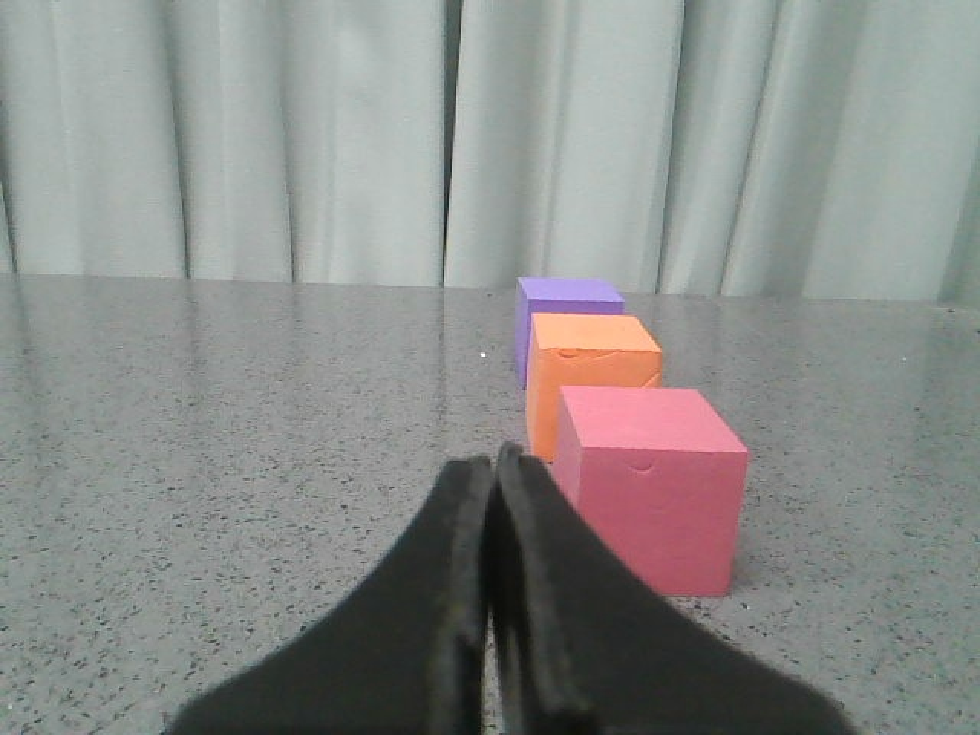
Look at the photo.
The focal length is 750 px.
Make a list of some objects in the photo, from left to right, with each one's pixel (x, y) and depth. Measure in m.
- purple block: [535, 294], 0.472 m
- orange block: [565, 349], 0.363 m
- pink block: [659, 475], 0.265 m
- white curtain: [790, 147], 0.715 m

